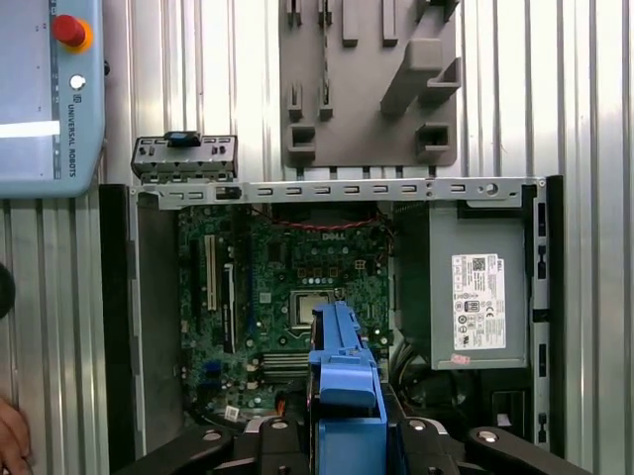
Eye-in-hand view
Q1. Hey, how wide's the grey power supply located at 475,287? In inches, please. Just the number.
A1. 3.1

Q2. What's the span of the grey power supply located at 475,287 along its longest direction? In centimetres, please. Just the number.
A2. 12.1

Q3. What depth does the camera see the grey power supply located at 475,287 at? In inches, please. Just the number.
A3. 12.4

